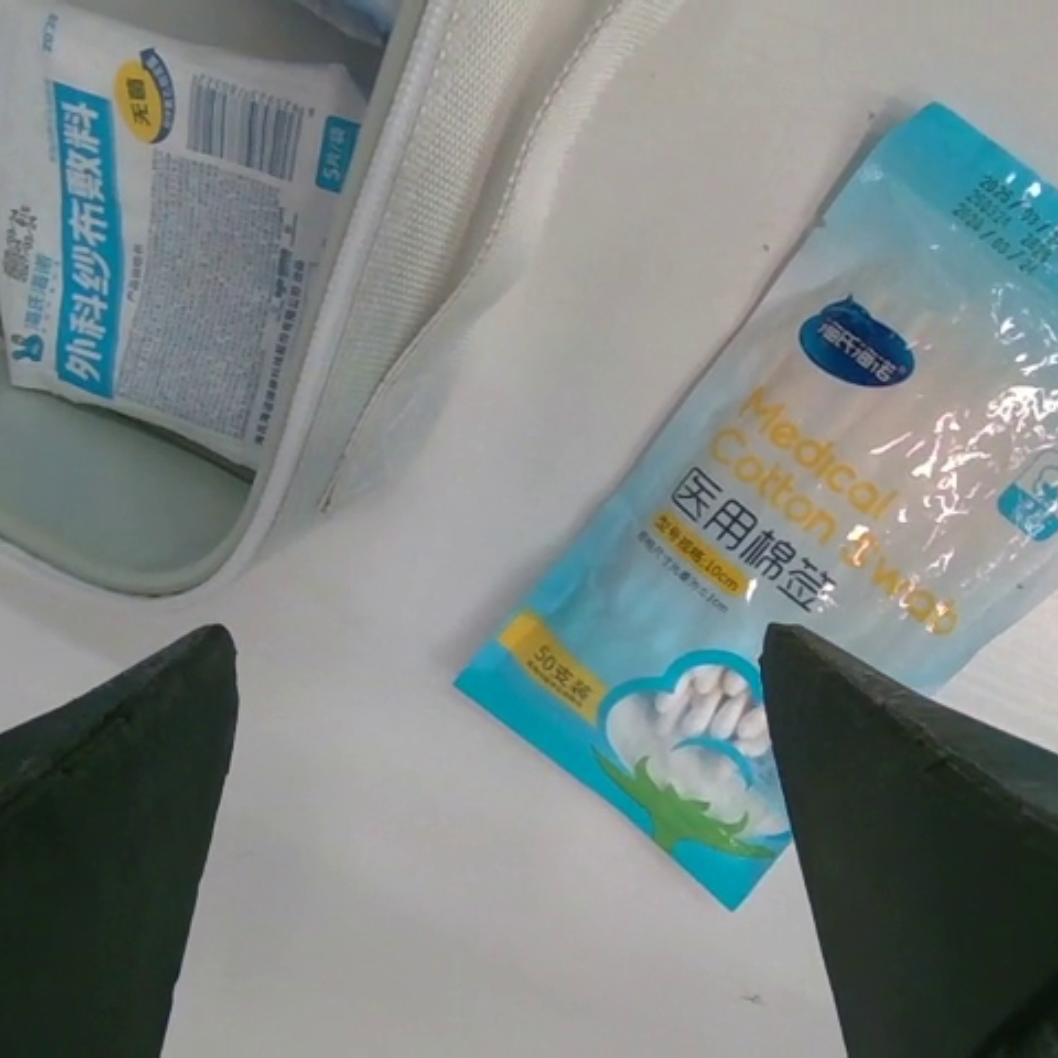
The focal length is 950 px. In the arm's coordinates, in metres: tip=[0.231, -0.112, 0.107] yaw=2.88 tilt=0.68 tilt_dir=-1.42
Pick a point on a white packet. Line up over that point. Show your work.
White packet: at (170, 148)
Where the gripper would land: (617, 513)
Gap right in the image ~ -0.104 m
Gap up in the image ~ 0.085 m
Image right, in the arm's axes = (cos(yaw), sin(yaw)) = (cos(2.88), sin(2.88)) = (-0.966, 0.259)
Image up, in the arm's axes = (-sin(yaw), cos(yaw)) = (-0.259, -0.966)
Move = gap right * image right + gap up * image up = -0.104 * (-0.966, 0.259) + 0.085 * (-0.259, -0.966) = (0.078, -0.109) m
Goal = tip + move = (0.231, -0.112) + (0.078, -0.109) = (0.309, -0.221) m
Distance to move = sqrt(0.078**2 + (-0.109)**2) = 0.134 m
Lined up to begin with (within 0.02 m)? 0.134 >= 0.02, so no
